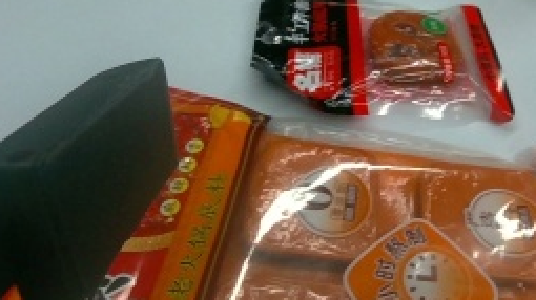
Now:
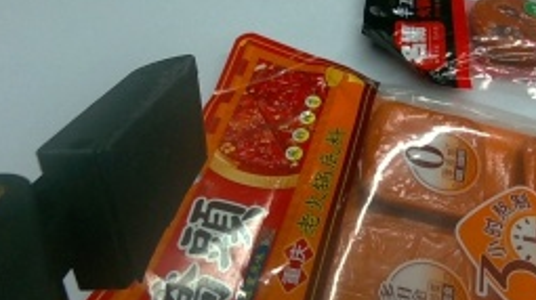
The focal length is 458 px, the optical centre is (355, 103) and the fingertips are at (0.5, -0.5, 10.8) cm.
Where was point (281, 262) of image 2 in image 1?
out of view
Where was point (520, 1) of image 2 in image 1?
[418, 17]
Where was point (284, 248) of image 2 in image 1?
out of view
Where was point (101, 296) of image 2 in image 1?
out of view
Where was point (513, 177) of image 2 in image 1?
[410, 209]
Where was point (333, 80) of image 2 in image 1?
[217, 120]
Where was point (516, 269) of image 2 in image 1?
out of view
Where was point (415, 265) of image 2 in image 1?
out of view
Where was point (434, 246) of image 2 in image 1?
[319, 299]
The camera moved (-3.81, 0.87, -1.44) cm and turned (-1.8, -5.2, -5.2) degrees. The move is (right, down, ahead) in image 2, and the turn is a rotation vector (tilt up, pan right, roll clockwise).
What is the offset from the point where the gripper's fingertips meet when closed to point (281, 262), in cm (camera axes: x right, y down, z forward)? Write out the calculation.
Same point in image 1: out of view, so can't triangulate
Estimated depth ≈ 19.1 cm
Right of the camera = (x − centre x) × depth / focal length = (281 − 355) × 19.1 / 458 = -3.1 cm
Down from the camera = (y − centre y) × depth / focal length = (262 − 103) × 19.1 / 458 = 6.6 cm
From the fingertips = (right, down, depth) − fingertips = (-3.1, 6.6, 19.1) − (0.5, -0.5, 10.8) = (-3.6, 7.1, 8.3) cm
Would closing now pinch that exact spot? no
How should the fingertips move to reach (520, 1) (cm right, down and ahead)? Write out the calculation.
Same point in image 1: (418, 17)
Lens distortion: small
With the camera's turn undone = (418, 17) rotated by (1.8, 5.2, 5.2) degrees = (470, 9)
Parallax in x = 470 − 520 = -50 px
Pixels from centre = 470 − 355 = 115 px
Depth = (focal length × move right − pixels from centre × move ahead) / parallax = (458 × (-3.81) − 115 × (-1.44)) / (-50) = (-1744.98 − (-165.6)) / (-50) = -1579.38 / (-50) = 31.6 cm
Right of the camera = (x − centre x) × depth / focal length = (520 − 355) × 31.6 / 458 = 11.4 cm
Down from the camera = (y − centre y) × depth / focal length = (1 − 103) × 31.6 / 458 = -7.0 cm
From the fingertips = (right, down, depth) − fingertips = (11.4, -7.0, 31.6) − (0.5, -0.5, 10.8) = (10.9, -6.5, 20.8) cm
Would closing now pinch that exact spot? no
